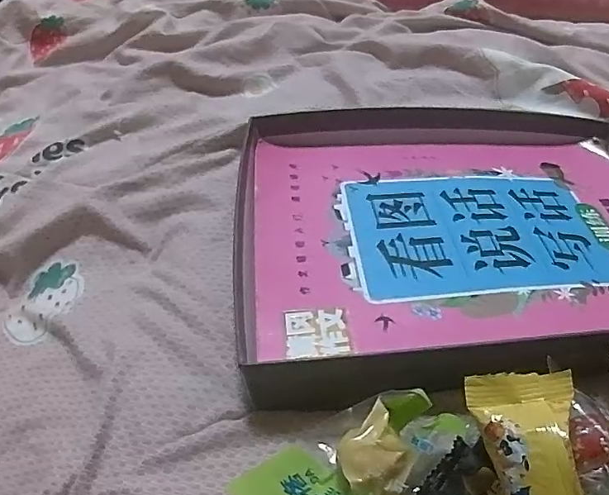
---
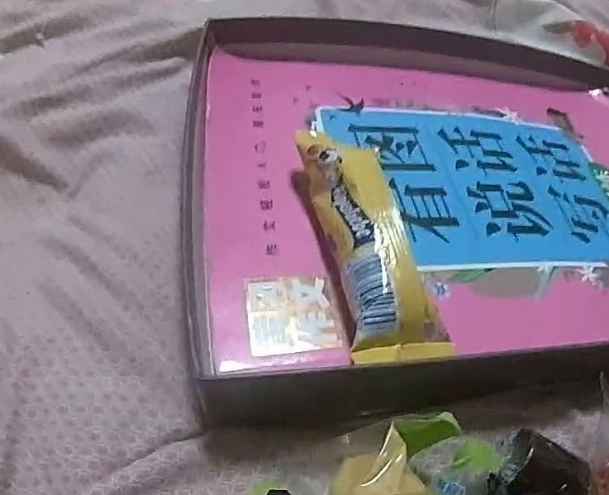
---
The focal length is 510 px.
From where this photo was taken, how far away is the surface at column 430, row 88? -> That's 301mm.
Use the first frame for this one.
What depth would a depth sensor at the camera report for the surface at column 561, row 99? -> Around 439mm.
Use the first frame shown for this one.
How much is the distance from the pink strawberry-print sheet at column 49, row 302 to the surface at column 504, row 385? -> They're about 254mm apart.
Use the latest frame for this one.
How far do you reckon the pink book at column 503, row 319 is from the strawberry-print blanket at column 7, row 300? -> 196mm or so.
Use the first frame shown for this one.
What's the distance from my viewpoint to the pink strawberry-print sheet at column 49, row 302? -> It's about 281mm away.
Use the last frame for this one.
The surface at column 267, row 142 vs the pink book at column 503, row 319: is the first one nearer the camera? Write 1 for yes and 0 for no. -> 0
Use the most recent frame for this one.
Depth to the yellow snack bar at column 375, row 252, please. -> Approximately 172mm.
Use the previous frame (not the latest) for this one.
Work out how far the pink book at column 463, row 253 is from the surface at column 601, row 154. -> Roughly 195mm.
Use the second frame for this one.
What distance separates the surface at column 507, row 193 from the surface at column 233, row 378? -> They're about 175mm apart.
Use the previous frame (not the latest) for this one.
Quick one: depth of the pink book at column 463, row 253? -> The pink book at column 463, row 253 sits about 287mm away.
